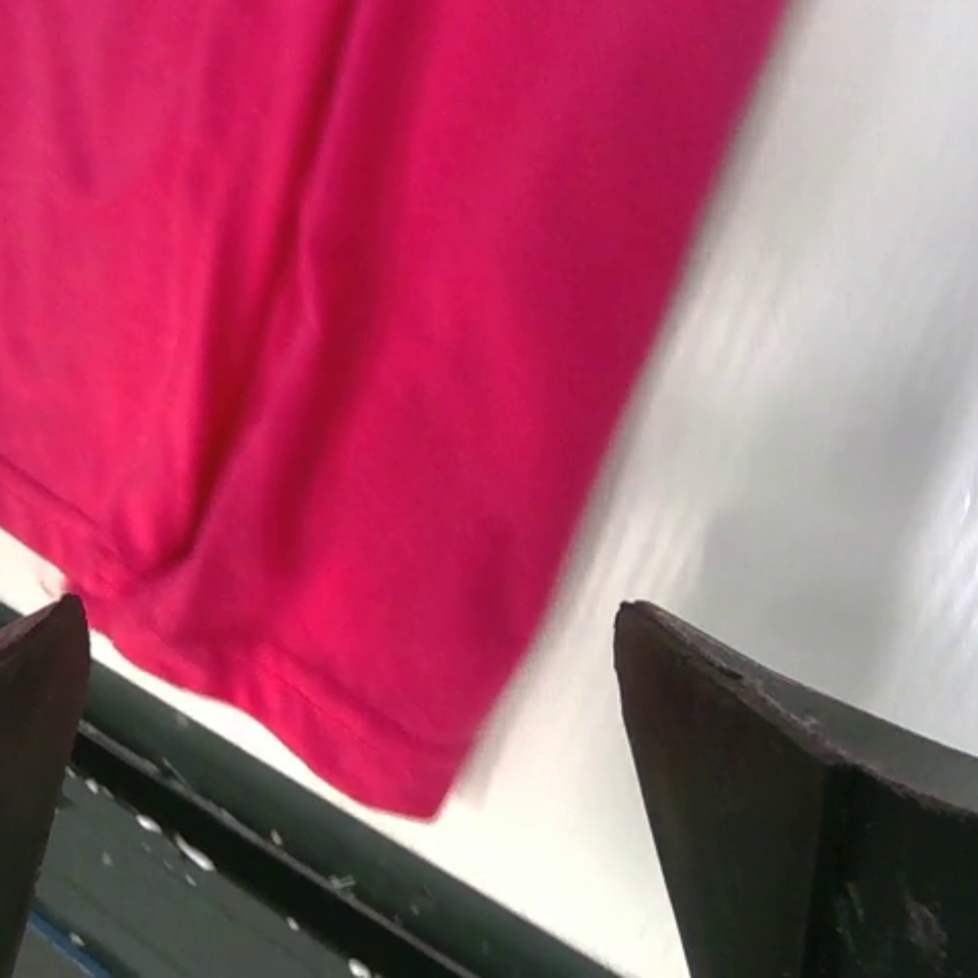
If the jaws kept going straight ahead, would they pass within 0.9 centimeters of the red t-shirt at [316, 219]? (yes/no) No.
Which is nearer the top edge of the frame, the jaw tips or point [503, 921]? The jaw tips.
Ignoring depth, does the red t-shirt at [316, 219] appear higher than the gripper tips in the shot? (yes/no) Yes.
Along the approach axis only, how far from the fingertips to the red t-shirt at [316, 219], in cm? About 9.0 centimeters.
